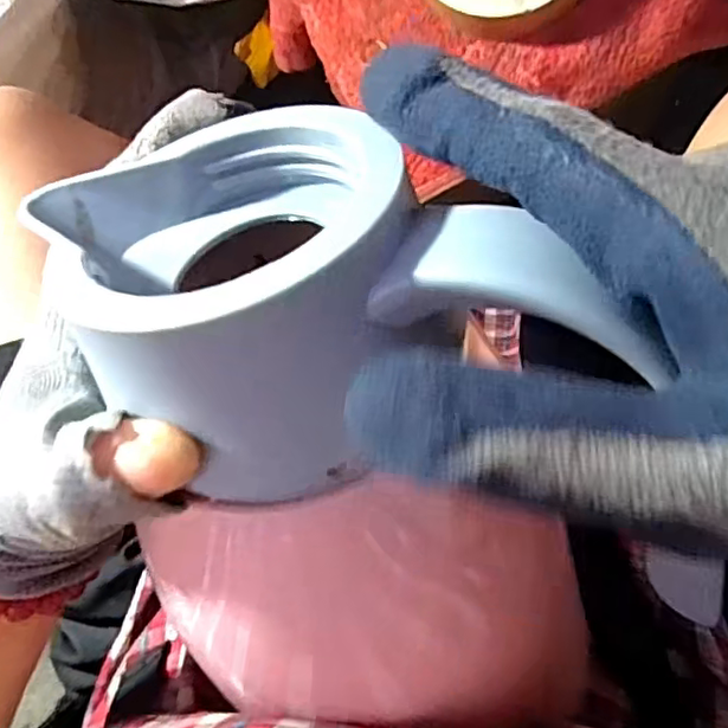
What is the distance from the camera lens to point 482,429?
11.3 centimetres

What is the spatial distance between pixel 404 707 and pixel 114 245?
15.7 cm

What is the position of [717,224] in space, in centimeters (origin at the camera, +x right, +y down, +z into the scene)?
(5.6, -2.2, 10.8)

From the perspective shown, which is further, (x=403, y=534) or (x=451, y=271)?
(x=403, y=534)

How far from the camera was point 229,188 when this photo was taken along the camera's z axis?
0.194 meters

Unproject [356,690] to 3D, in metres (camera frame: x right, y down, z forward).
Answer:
(-0.002, 0.094, 0.215)

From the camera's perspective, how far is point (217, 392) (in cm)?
14.5

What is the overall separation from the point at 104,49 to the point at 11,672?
59.4 centimetres

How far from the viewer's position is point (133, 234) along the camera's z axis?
0.646 feet

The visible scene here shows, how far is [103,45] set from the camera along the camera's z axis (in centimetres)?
66.8

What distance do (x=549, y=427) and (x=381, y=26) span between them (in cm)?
34.4

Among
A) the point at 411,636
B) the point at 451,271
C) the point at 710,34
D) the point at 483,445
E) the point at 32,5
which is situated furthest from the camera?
the point at 32,5

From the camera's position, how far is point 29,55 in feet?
1.578

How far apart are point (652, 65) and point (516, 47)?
7.3 centimetres

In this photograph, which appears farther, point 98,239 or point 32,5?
point 32,5

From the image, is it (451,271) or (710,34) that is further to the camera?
(710,34)

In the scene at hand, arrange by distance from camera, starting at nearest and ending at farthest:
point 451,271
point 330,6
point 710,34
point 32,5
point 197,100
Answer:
point 451,271 → point 197,100 → point 710,34 → point 330,6 → point 32,5

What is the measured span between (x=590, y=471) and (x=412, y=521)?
0.360ft

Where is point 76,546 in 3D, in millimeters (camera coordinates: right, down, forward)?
(-92, 57, 236)

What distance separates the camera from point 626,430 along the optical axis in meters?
0.113

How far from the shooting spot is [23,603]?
237 mm

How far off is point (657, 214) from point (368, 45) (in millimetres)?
324

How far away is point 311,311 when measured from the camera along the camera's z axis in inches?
5.37
